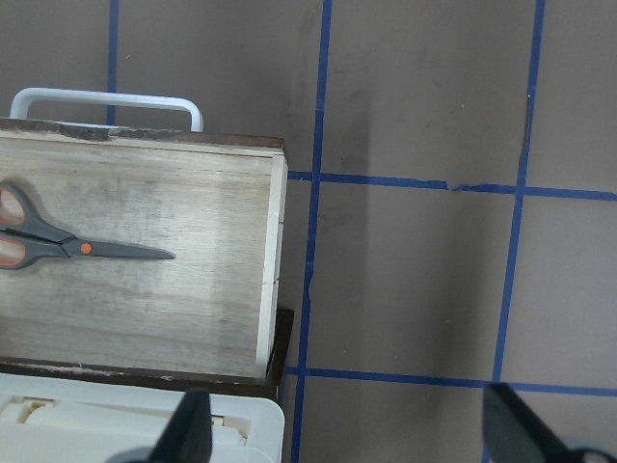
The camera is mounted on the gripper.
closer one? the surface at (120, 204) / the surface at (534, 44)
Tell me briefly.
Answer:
That's the surface at (120, 204).
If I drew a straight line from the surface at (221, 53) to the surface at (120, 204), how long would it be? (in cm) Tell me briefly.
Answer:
21.5 cm or so.
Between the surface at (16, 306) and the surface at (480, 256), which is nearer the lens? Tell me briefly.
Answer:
That's the surface at (16, 306).
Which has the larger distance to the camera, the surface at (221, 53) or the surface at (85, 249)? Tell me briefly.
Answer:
The surface at (221, 53), it's more distant.
